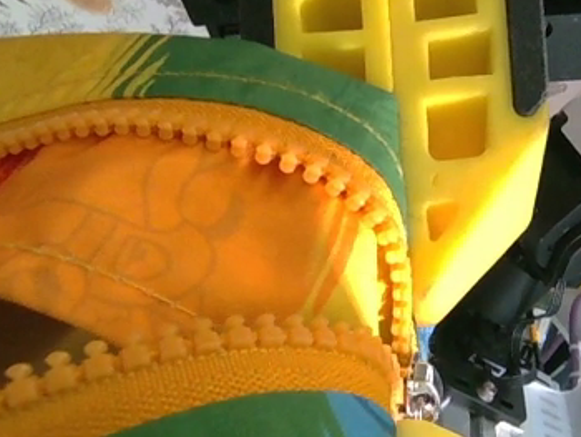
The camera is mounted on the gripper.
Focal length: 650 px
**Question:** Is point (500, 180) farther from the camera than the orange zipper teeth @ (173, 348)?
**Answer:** Yes

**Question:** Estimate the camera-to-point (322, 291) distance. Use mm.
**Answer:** 75 mm

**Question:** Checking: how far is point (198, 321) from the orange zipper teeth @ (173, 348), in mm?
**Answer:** 5 mm

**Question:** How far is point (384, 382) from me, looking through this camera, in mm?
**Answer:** 76 mm

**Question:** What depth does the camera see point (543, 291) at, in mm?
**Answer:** 412 mm

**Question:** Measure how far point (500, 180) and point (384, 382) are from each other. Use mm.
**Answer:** 40 mm

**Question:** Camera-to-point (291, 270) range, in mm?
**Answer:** 75 mm

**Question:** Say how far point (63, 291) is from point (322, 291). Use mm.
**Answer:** 28 mm

